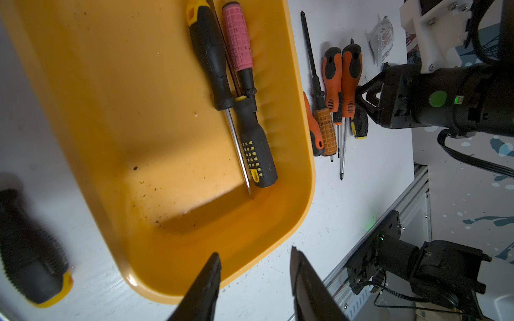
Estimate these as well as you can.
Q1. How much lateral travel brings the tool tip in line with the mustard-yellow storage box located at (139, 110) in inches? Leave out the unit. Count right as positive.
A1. -4

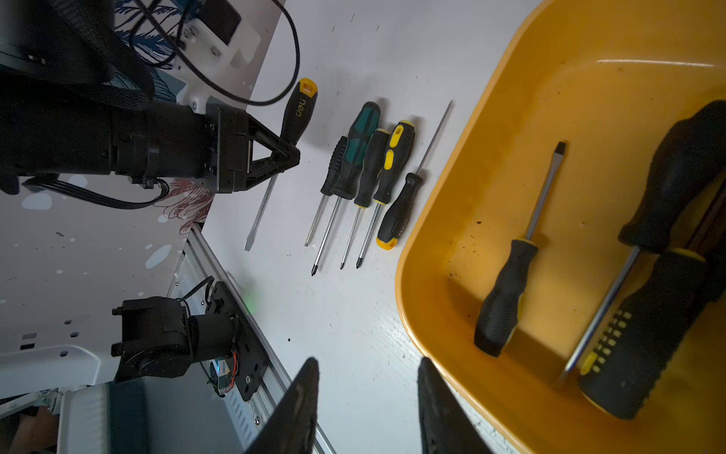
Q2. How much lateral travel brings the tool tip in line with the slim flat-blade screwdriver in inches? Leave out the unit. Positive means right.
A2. +4

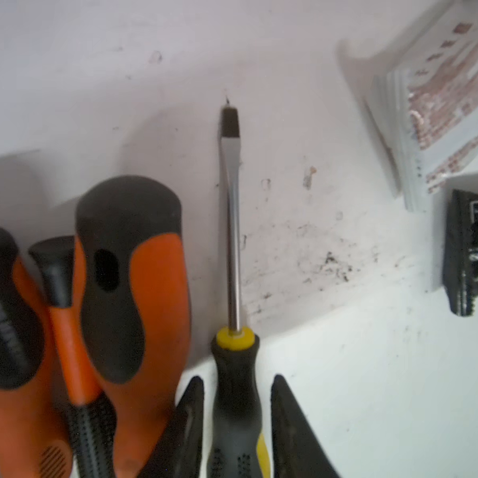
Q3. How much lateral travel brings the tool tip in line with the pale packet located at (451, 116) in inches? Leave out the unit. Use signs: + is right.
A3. +3

